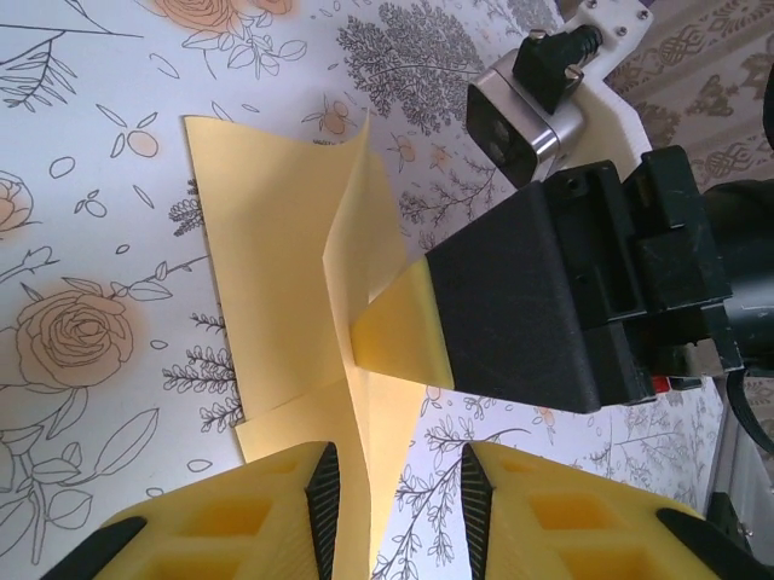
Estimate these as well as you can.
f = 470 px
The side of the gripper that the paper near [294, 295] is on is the left.
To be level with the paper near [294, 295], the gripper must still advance 0.086 meters.
